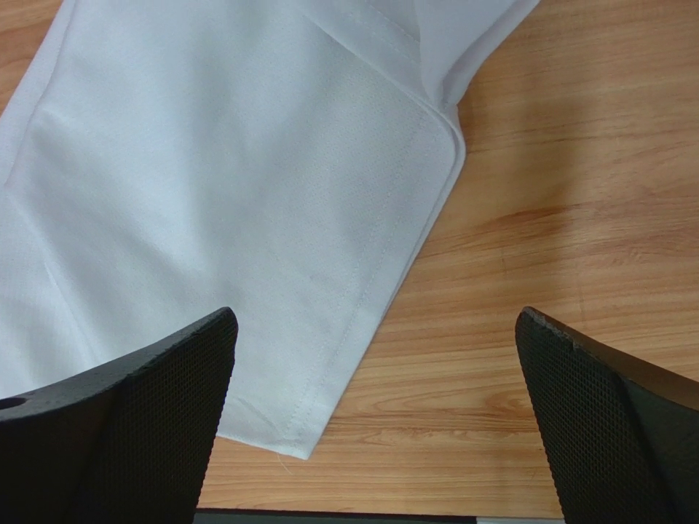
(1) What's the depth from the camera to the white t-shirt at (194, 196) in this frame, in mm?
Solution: 214 millimetres or so.
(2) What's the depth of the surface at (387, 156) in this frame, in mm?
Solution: 185 millimetres or so.
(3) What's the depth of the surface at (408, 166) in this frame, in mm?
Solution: 185 millimetres or so.
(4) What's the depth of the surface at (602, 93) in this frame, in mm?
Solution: 158 millimetres or so.
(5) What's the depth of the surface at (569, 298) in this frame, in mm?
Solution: 189 millimetres or so.
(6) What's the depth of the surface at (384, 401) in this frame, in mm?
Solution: 232 millimetres or so.
